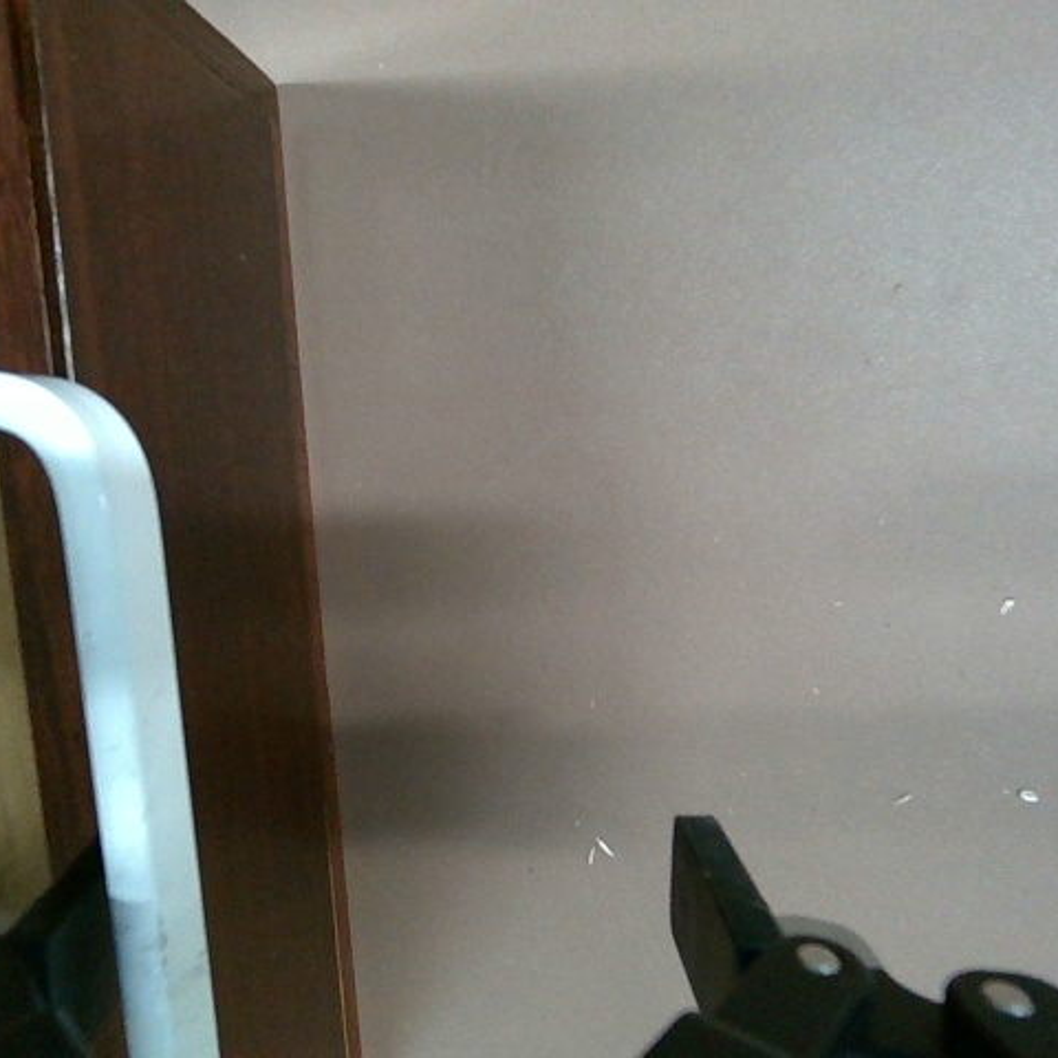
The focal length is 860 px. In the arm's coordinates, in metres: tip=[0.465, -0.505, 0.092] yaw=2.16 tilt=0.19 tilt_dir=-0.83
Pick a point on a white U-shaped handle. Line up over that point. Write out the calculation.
White U-shaped handle: pixel (87, 450)
Spot straight below the gripper: (505, 699)
Gap right in the picture ≈ -0.026 m
Gap up in the picture ≈ 0.080 m
Picture right, in the arm's axes = (cos(yaw), sin(yaw)) = (cos(2.16), sin(2.16)) = (-0.556, 0.831)
Picture up, in the arm's axes = (-sin(yaw), cos(yaw)) = (-0.831, -0.556)
Move = gap right * picture right + gap up * picture up = -0.026 * (-0.556, 0.831) + 0.080 * (-0.831, -0.556) = (-0.052, -0.066) m
Target = tip + move = (0.465, -0.505) + (-0.052, -0.066) = (0.413, -0.571) m
Length of the move = sqrt((-0.052)^2 + (-0.066)^2) = 0.084 m
Lined up before moving (within 0.02 m)? 0.084 >= 0.02, so no
